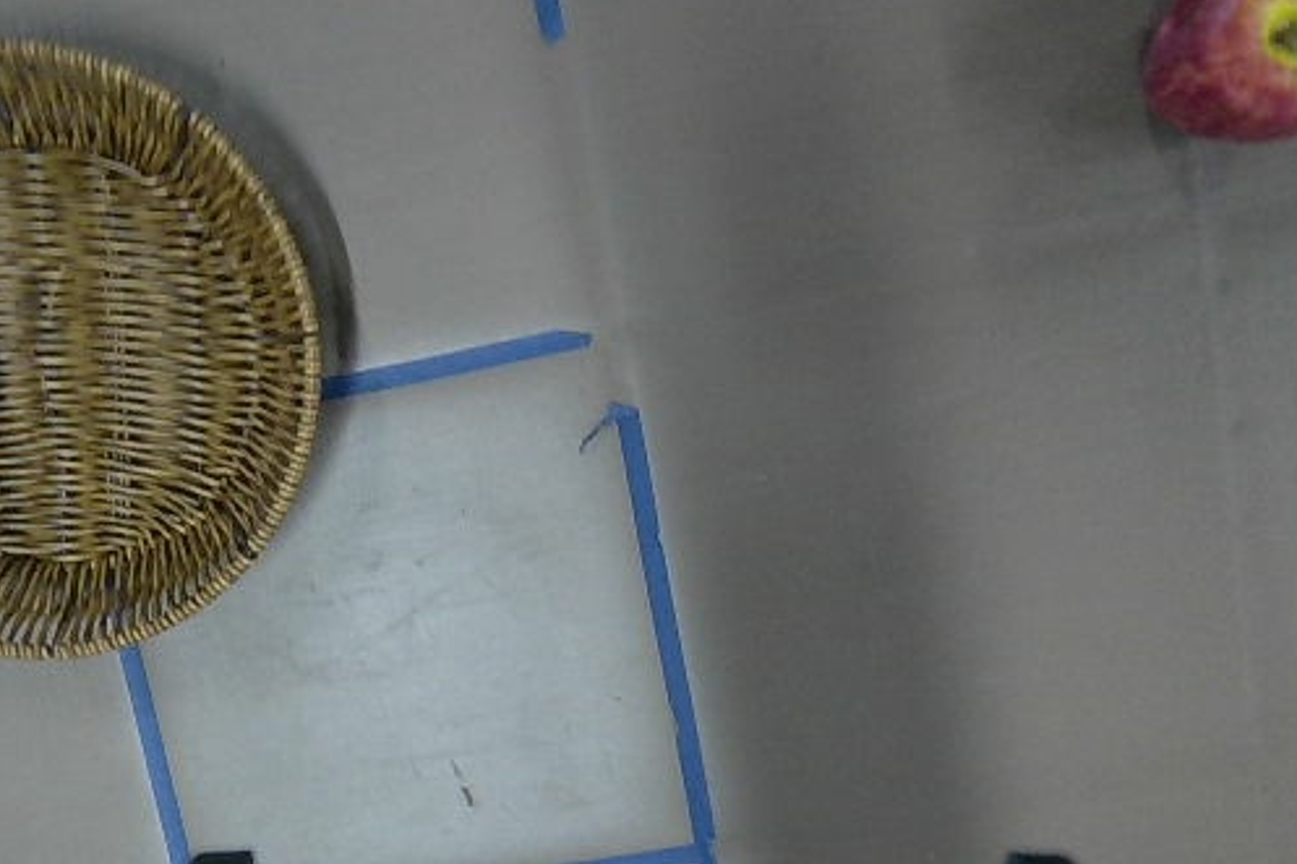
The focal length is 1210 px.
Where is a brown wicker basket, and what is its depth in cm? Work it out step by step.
Pixel: (16, 194)
Endpoints: (20, 43), (20, 656)
Apparent span = 656 - 43 = 613 px
Real span: about 25.0 cm
Distance = focal length * real span / apparent span = 1210 * 25.0 / 613 = 49.3 cm
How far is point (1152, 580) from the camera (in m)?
0.542
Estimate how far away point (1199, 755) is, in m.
0.555
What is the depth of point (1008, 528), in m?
0.538
